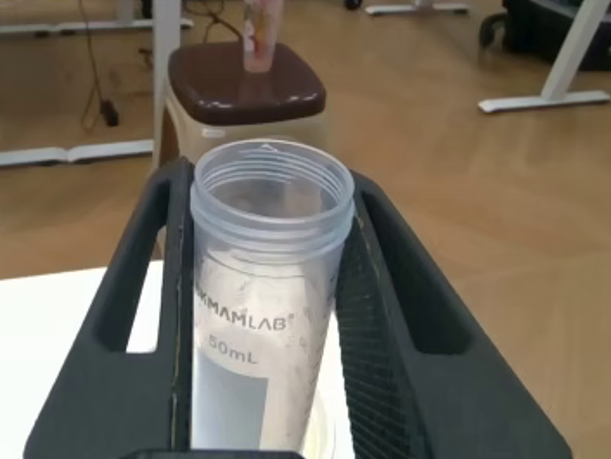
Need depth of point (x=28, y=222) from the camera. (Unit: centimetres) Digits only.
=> 135.7
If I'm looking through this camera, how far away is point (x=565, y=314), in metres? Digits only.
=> 1.411
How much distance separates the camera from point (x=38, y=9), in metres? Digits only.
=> 2.342
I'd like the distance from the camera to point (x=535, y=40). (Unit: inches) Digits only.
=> 96.8
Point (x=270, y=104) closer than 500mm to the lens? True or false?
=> False.
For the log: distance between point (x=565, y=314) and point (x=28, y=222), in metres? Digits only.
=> 1.320
